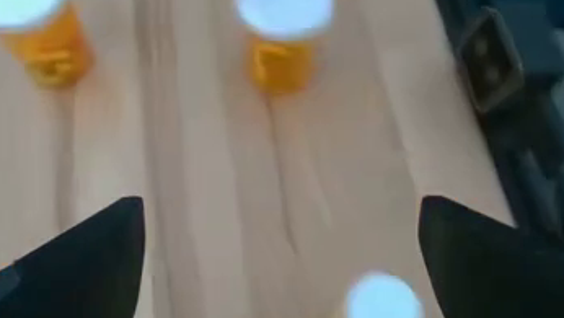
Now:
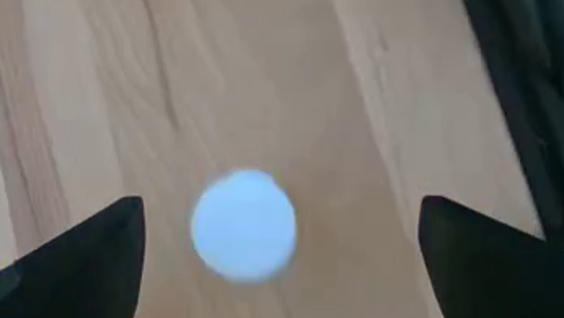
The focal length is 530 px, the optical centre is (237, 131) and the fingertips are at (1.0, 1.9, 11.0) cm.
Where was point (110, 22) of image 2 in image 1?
[248, 158]
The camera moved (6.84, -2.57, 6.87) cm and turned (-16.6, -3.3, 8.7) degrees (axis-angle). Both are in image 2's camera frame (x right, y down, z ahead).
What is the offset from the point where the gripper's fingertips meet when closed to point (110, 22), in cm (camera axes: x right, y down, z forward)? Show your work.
Same point in image 1: (248, 158)
Lens distortion: small
With the camera's turn undone = (248, 158) rotated by (16.6, 3.3, -8.7) degrees = (272, -2)
Parallax in x = 272 - 110 = 162 px
Pixels from centre = 272 - 237 = 35 px
Depth = (focal length * move right - pixels from centre * move ahead) / parallax = (530 * 6.84 - 35 * 6.87) / 162 = (3625.2 - 240.45) / 162 = 3384.75 / 162 = 20.9 cm
Right of the camera = (x - centre x) * depth / focal length = (110 - 237) * 20.9 / 530 = -5.0 cm
Down from the camera = (y - centre y) * depth / focal length = (22 - 131) * 20.9 / 530 = -4.3 cm
Offset = (right, down, depth) - fingertips = (-5.0, -4.3, 20.9) - (1.0, 1.9, 11.0) = (-6.0, -6.2, 9.9) cm
Between the fingers? no
